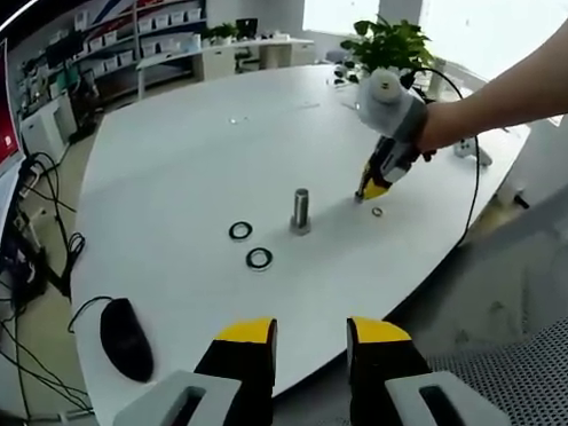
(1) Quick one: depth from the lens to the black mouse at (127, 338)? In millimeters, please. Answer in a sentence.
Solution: The black mouse at (127, 338) is at a depth of 214 mm.
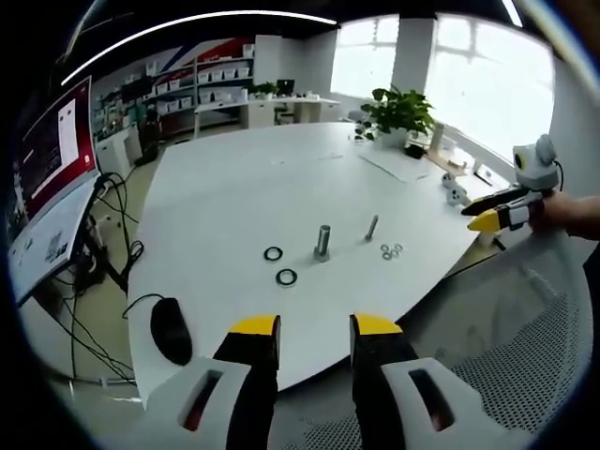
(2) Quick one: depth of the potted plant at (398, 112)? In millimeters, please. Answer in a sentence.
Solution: The potted plant at (398, 112) is at a depth of 823 mm.
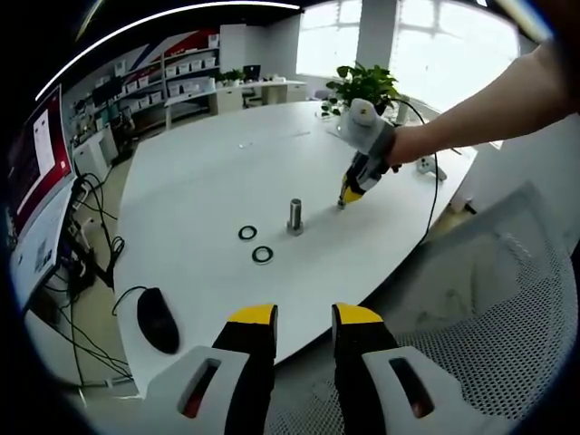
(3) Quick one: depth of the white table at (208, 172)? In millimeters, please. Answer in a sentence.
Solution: The white table at (208, 172) is at a depth of 488 mm.
